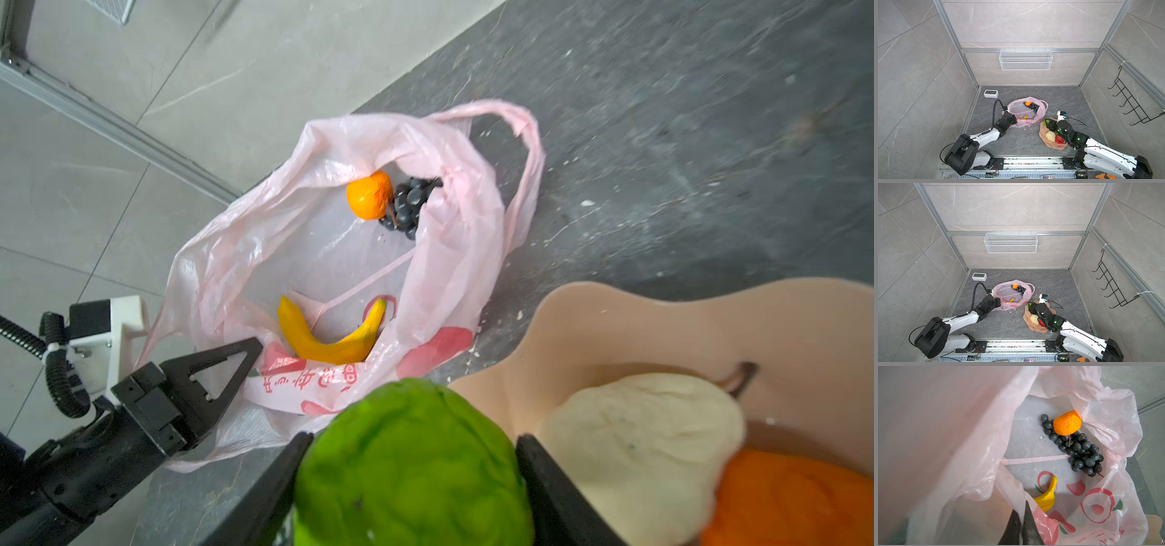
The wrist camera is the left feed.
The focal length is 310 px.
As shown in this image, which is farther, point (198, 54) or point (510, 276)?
point (198, 54)

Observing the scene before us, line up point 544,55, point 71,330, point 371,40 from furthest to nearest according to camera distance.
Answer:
point 371,40 > point 544,55 > point 71,330

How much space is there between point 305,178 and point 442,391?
0.275 metres

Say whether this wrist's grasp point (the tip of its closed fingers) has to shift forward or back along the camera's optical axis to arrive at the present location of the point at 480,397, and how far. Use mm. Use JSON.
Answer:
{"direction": "forward", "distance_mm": 102}

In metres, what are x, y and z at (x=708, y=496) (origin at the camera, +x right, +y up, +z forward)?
(0.114, -0.082, 0.120)

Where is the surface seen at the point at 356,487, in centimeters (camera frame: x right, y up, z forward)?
(-1.3, -4.3, 6.6)

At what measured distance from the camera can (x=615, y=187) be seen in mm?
242

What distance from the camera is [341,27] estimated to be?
47.4cm

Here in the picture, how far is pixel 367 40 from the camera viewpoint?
487 mm

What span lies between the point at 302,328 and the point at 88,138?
641 mm

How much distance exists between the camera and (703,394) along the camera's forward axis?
0.140m

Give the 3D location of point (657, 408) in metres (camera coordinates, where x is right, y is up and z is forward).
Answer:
(0.110, -0.057, 0.139)

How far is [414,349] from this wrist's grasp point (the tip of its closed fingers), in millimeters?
102

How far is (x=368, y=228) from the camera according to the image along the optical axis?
41.5cm

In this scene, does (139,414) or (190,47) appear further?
(190,47)

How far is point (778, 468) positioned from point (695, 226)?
0.138 metres

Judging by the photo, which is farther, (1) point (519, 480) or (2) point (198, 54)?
(2) point (198, 54)

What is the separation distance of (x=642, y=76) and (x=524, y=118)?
131mm

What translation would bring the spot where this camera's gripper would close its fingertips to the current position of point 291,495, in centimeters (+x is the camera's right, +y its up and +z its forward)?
(-2.7, 0.4, -2.6)

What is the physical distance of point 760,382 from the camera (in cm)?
14.2

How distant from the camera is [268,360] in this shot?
12.09 inches

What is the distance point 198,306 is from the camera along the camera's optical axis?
12.89 inches

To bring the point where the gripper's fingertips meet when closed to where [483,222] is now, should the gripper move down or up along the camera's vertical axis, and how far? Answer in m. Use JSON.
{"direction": "up", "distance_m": 0.084}

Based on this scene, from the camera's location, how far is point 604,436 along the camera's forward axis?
0.450ft

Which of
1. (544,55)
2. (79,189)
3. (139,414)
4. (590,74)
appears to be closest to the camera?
(139,414)

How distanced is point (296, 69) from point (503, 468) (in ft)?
2.088

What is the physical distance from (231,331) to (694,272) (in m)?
0.403
